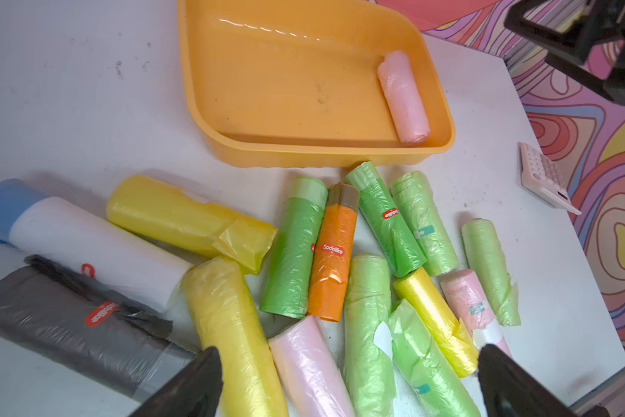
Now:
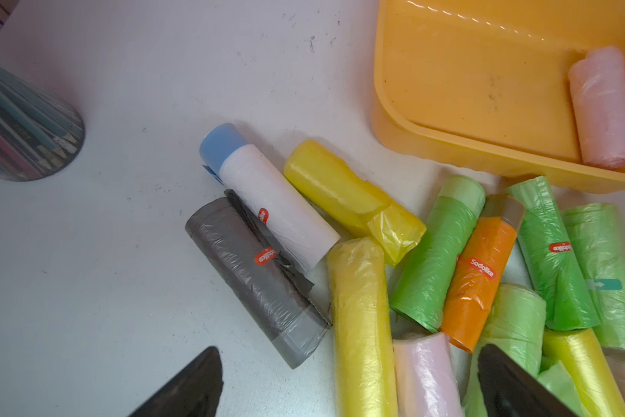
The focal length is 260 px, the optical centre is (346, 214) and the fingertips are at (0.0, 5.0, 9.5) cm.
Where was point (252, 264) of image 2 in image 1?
[84, 328]
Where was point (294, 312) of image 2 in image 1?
[151, 358]
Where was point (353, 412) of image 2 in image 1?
out of view
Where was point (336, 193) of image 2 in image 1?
[175, 223]
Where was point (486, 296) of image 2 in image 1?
[340, 271]
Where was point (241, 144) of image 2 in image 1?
[37, 199]
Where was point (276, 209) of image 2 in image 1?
[104, 260]
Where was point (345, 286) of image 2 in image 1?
[203, 311]
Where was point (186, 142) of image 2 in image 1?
out of view
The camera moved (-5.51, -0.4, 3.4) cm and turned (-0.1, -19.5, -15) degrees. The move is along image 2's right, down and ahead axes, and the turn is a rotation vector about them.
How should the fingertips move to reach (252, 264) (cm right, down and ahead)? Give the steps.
In image 1: (84, 328)
Lens distortion: small
With the camera's turn undone = (84, 328) rotated by (0.1, 19.5, 15) degrees = (206, 256)
Parallax in x = 206 - 252 = -46 px
Pixels from centre = 206 - 346 = -140 px
Depth = (focal length · move right - pixels from centre · move ahead) / parallax = (260 · (-5.51) - (-140) · 3.4) / (-46) = (-1432.6 - (-476)) / (-46) = -956.6 / (-46) = 20.8 cm
Right of the camera ≈ -7.5 cm
Down from the camera ≈ 3.7 cm
Offset = (right, down, depth) - fingertips = (-7.5, 3.7, 20.8) - (0.0, 5.0, 9.5) = (-7.5, -1.3, 11.3) cm
Between the fingers? no
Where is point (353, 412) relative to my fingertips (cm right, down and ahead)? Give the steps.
In image 1: out of view, so can't triangulate
Depth ≈ 20.1 cm
Right of the camera ≈ 0.5 cm
Down from the camera ≈ 14.3 cm
Offset = (right, down, depth) - fingertips = (0.5, 14.3, 20.1) - (0.0, 5.0, 9.5) = (0.5, 9.3, 10.6) cm
Between the fingers? no
